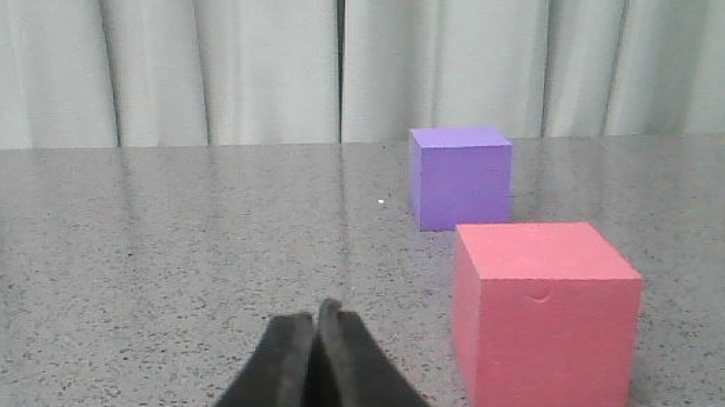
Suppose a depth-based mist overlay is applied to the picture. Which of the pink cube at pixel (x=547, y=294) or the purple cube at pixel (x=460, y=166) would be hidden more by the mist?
The purple cube.
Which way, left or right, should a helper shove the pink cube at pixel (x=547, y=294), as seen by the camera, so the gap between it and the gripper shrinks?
Left.
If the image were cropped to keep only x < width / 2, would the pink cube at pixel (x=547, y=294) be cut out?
Yes.
